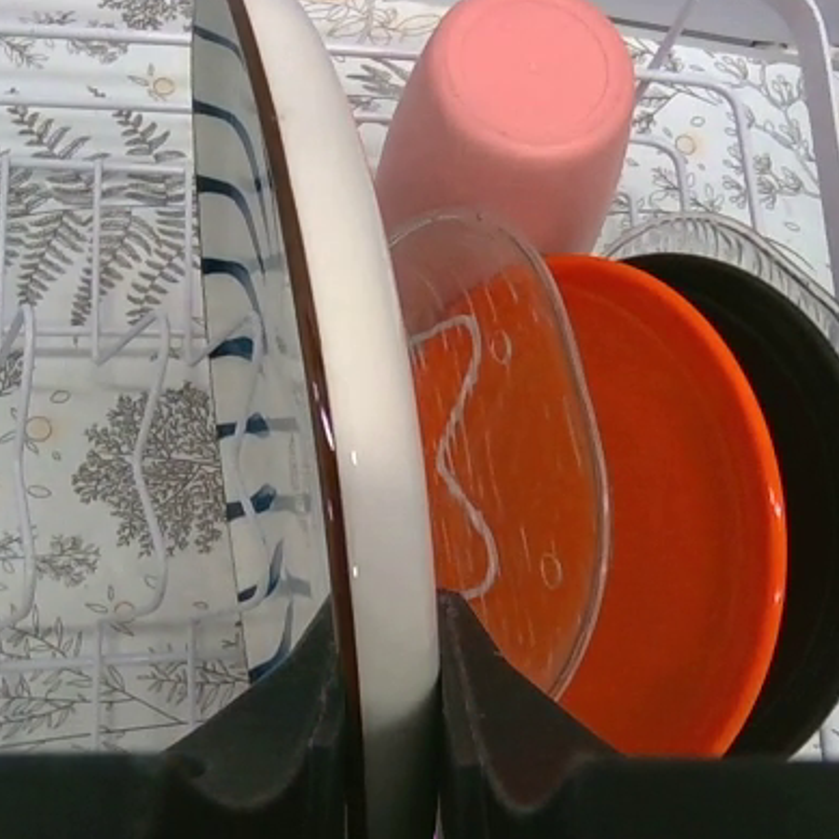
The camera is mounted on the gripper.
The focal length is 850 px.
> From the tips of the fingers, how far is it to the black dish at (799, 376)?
Approximately 4.2 in
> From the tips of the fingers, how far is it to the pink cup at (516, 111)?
Approximately 5.1 in
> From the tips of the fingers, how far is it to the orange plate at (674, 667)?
Approximately 2.9 in
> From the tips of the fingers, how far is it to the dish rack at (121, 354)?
Approximately 8.0 in
